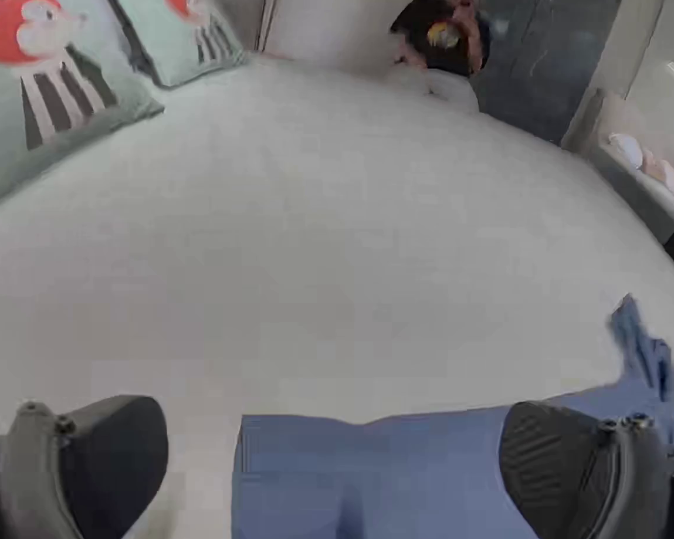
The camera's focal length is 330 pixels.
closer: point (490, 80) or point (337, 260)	Point (337, 260).
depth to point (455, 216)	0.49 m.
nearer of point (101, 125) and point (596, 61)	Point (101, 125).
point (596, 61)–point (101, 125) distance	3.40 m.
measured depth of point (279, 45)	2.26 m.
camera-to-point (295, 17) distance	2.10 m.
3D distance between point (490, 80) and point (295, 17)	1.68 m.
